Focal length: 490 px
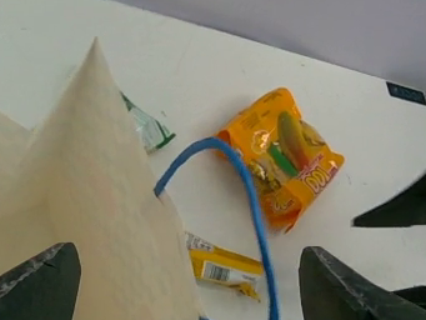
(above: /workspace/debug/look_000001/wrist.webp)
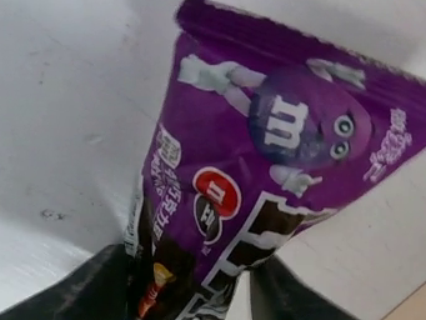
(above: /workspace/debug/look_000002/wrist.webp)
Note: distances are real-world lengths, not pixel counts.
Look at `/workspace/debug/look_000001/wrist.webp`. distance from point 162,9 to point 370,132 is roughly 40.6cm
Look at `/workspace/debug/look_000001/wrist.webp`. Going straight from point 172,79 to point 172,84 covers 0.9cm.
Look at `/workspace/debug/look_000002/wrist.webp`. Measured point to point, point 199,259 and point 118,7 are 5.7cm apart.
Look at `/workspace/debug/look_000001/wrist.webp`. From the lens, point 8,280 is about 10.7cm away.
